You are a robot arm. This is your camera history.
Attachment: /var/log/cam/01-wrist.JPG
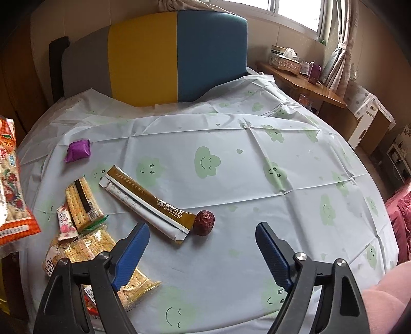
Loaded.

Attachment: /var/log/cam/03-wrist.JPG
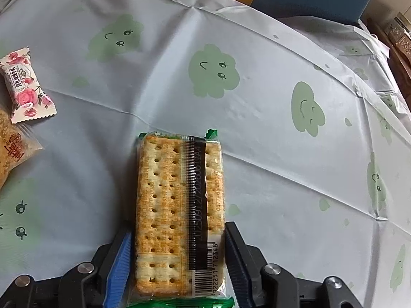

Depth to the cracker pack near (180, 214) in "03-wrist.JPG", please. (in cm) 10.8
